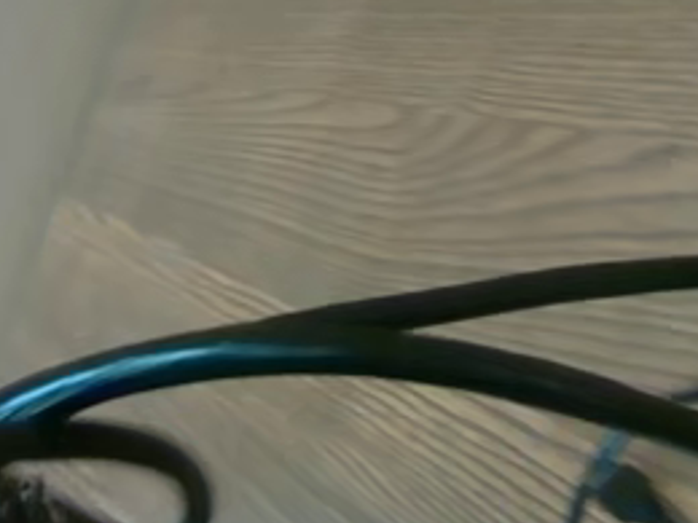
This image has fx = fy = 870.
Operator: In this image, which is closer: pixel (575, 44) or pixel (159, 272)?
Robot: Pixel (575, 44) is the nearer one.
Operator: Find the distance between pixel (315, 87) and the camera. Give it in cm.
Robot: I'd say 56.4 cm.
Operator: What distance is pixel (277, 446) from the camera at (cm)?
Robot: Depth: 48.2 cm.
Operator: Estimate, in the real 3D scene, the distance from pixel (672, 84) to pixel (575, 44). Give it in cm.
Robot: About 6.4 cm.
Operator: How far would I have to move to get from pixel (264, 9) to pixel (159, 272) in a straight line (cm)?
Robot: They're about 20.7 cm apart.
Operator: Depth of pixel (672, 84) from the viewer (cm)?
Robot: I'd estimate 33.6 cm.
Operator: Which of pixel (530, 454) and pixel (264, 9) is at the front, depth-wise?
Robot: pixel (530, 454)
